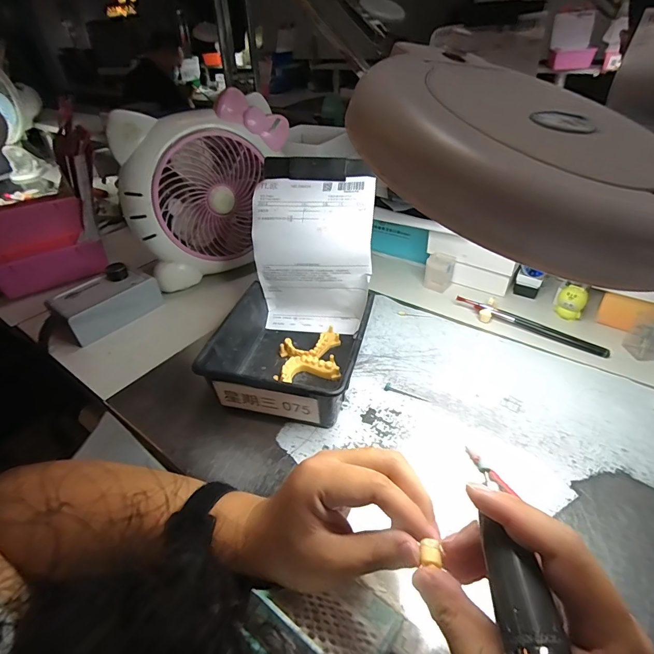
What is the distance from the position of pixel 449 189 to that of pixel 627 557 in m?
0.317

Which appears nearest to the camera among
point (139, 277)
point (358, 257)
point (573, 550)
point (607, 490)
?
point (573, 550)

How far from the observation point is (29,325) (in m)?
0.662

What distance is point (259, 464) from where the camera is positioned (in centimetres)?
37.9

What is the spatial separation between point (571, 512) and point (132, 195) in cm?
61.7

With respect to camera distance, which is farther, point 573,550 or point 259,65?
point 259,65

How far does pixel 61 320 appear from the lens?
1.655 ft

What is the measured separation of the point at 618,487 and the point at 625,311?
259mm

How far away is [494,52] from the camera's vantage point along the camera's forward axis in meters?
0.531

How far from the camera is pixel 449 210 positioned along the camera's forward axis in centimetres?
18.1

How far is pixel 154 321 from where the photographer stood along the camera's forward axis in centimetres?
60.1

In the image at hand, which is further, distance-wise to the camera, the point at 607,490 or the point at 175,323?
the point at 175,323

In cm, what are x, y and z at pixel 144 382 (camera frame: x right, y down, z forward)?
(-22.5, 6.9, 47.9)

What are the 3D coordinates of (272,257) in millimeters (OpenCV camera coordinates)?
(-70, -89, 495)

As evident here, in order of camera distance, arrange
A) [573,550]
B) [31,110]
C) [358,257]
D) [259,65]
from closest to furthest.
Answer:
[573,550] → [358,257] → [31,110] → [259,65]

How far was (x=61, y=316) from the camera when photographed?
0.502 metres

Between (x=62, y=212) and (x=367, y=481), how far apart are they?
627 mm

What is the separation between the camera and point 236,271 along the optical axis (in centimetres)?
66.8

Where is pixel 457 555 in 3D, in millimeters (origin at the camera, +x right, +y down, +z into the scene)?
(71, 124, 211)

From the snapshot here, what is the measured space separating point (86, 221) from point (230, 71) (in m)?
0.337

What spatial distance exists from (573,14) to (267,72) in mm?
1668

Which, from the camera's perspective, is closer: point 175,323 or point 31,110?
point 175,323

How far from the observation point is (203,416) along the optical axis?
1.418ft
